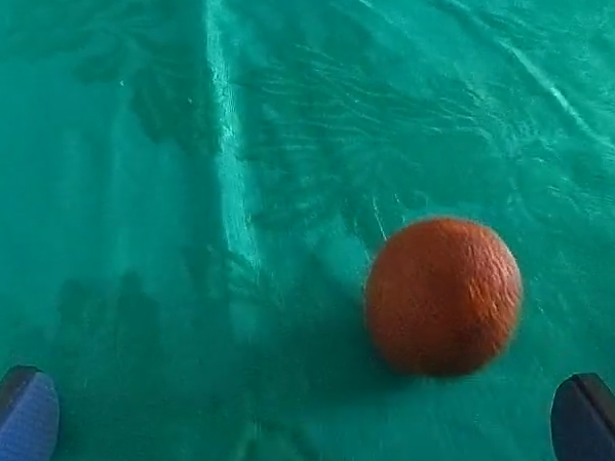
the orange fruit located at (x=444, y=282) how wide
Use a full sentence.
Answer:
To grasp the orange fruit located at (x=444, y=282), the gripper must open about 30 millimetres.
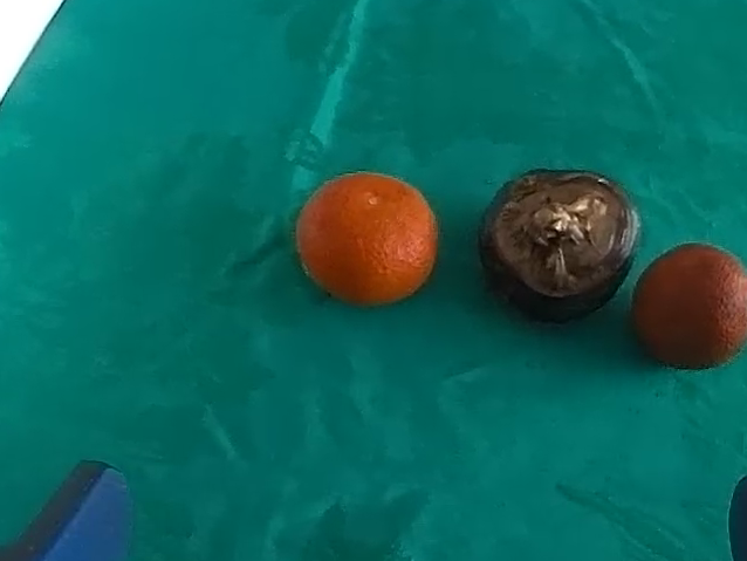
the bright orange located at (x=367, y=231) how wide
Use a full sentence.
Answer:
To grasp the bright orange located at (x=367, y=231), the gripper must open about 34 millimetres.
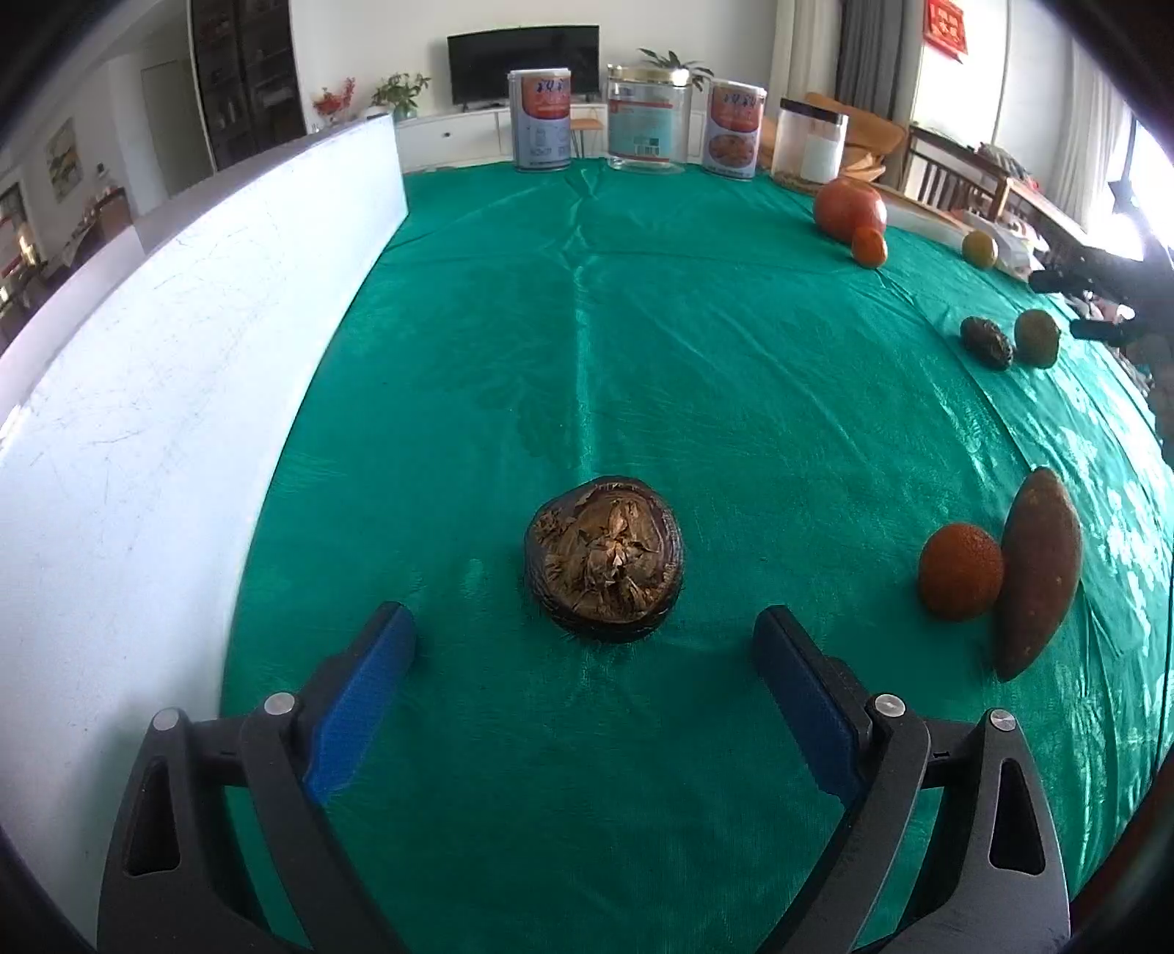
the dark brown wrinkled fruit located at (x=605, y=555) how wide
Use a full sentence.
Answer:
To grasp the dark brown wrinkled fruit located at (x=605, y=555), the gripper must open about 39 millimetres.
